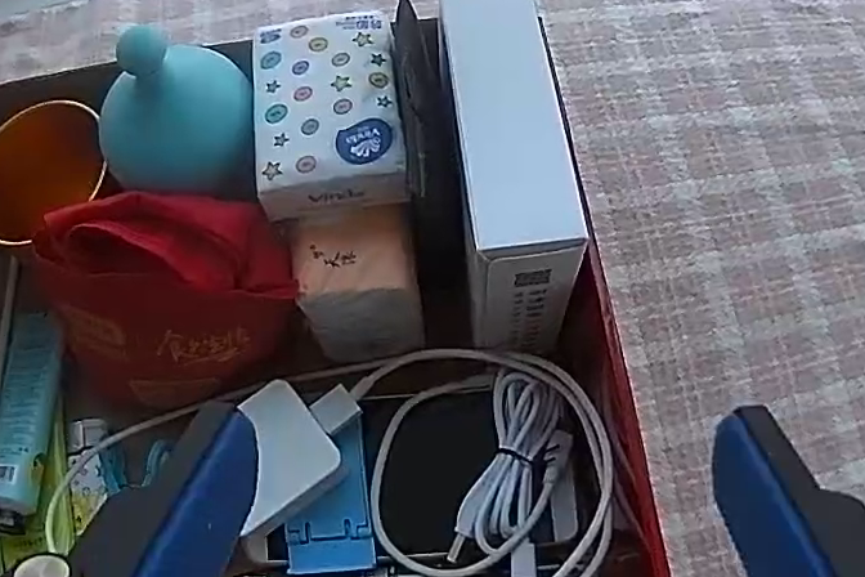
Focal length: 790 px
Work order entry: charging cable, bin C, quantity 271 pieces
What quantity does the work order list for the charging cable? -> 271 pieces
To pick up the tissue pack at column 330, row 106, how wide is it across in cm? -> 5.1 cm
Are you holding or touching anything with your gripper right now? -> My gripper is open and doesn't appear to be holding anything.
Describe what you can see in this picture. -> An open box on a pink and white plaid cloth holds tissue packs, a red cloth bag, a teal rounded object with a knob, a white box, a white charger and coiled white cables, with two blue-tipped gripper fingers in front.
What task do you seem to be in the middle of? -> I seem to be reaching toward a box of household items, perhaps to pick something out or put things away.
